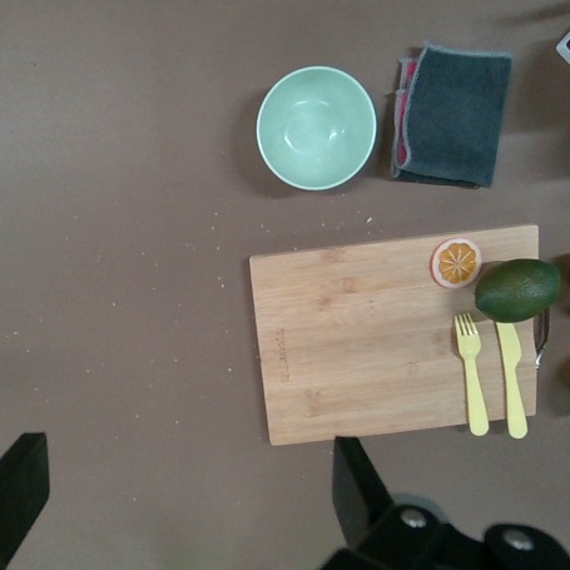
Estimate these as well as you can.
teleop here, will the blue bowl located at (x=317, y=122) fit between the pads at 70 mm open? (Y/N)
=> N
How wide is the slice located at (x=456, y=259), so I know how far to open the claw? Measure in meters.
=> Just about 0.057 m.
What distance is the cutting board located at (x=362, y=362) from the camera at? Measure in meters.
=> Around 0.576 m.
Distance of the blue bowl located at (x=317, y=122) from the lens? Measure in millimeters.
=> Depth: 522 mm.
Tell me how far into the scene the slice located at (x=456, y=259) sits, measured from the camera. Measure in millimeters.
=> Approximately 548 mm.
